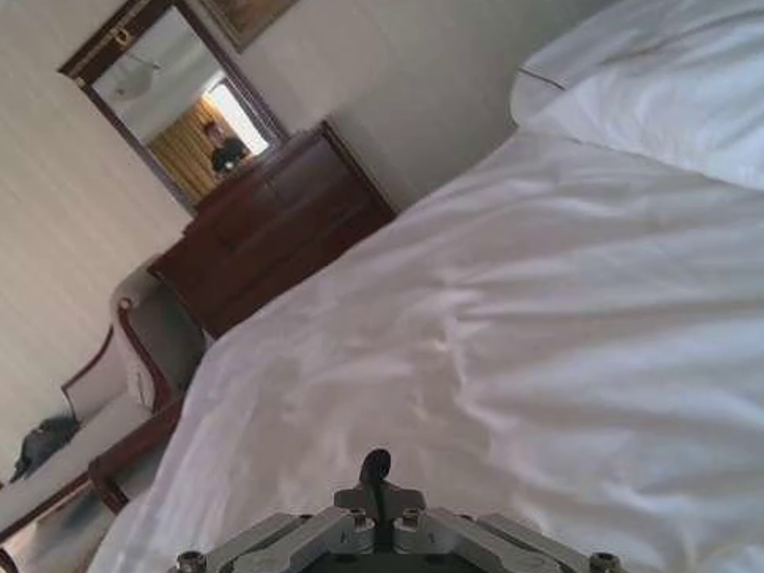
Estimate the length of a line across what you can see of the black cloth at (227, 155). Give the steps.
Actual size ≈ 22.2 cm
Endpoints: (213, 170), (242, 141)
Apparent size = √((242 − 213)² + (170 − 141)²) = 41 px
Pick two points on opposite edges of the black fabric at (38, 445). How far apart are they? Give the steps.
Actual size ≈ 44.6 cm
Endpoints: (14, 466), (72, 417)
Apparent size = √((72 − 14)² + (466 − 417)²) = 76 px
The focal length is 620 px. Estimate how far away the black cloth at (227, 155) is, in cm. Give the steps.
Distance from the camera = focal length × actual size / apparent size = 620 × 22.2 / 41 = 335.7 cm
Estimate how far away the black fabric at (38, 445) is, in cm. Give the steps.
Distance from the camera = focal length × actual size / apparent size = 620 × 44.6 / 76 = 363.8 cm
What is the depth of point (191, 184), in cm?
338.7
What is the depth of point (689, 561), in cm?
38.1
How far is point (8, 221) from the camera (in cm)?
351.3
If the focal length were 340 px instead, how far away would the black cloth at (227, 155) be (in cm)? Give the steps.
Distance from the camera = focal length × actual size / apparent size = 340 × 22.2 / 41 = 184.1 cm
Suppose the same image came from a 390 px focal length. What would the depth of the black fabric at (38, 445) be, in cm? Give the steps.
Distance from the camera = focal length × actual size / apparent size = 390 × 44.6 / 76 = 228.9 cm
